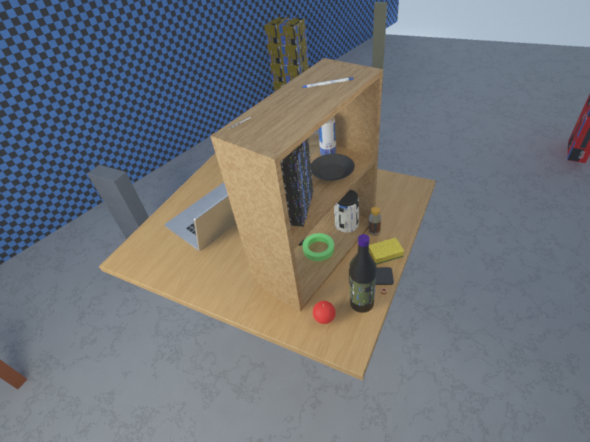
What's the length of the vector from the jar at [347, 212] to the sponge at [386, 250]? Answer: 0.19 metres
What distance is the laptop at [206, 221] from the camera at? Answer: 1.35 metres
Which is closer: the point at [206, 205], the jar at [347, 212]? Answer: The jar at [347, 212]
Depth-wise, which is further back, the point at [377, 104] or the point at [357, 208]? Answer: The point at [357, 208]
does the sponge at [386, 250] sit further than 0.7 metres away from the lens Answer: Yep
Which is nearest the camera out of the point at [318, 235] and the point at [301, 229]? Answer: The point at [301, 229]
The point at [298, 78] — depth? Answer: 1.09 metres
